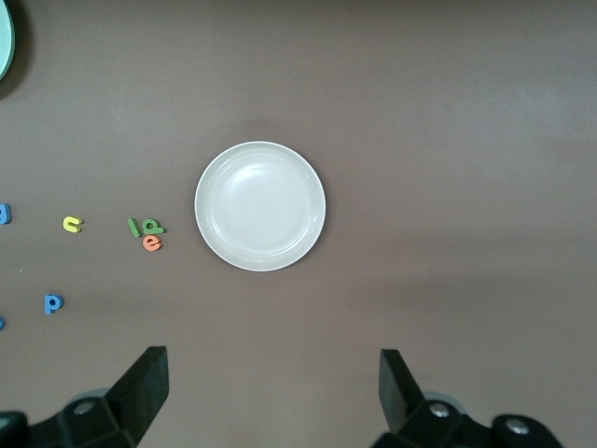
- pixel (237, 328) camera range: 0.611 m.
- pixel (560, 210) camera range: 0.570 m.
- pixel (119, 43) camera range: 0.535 m.
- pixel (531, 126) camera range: 0.548 m.
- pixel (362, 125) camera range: 0.551 m.
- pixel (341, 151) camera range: 0.558 m.
